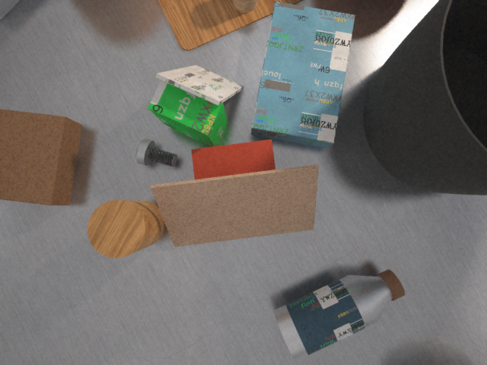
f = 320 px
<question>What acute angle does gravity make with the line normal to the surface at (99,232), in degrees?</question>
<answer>0 deg.</answer>
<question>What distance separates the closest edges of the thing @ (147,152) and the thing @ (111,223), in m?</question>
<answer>0.041 m.</answer>
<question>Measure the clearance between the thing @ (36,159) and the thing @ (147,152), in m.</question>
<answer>0.078 m.</answer>
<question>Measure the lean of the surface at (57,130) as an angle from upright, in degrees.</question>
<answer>90 deg.</answer>
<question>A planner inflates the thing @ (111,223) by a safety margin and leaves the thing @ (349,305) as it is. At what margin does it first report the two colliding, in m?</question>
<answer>0.152 m.</answer>
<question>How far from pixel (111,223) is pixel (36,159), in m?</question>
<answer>0.127 m.</answer>
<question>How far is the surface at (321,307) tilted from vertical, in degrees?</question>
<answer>49 deg.</answer>
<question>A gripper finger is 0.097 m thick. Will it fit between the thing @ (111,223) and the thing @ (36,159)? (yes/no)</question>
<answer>No.</answer>
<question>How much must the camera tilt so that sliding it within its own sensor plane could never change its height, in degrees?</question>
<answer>4 deg.</answer>
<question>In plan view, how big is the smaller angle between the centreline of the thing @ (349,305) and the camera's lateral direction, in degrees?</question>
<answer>25 deg.</answer>
